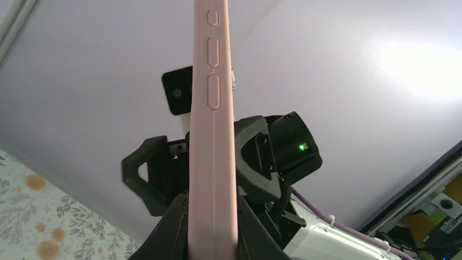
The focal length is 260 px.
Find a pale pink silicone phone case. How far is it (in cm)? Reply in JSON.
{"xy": [212, 188], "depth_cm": 6.9}
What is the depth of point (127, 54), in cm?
61.8
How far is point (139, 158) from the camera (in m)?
0.18
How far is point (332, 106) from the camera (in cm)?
62.8
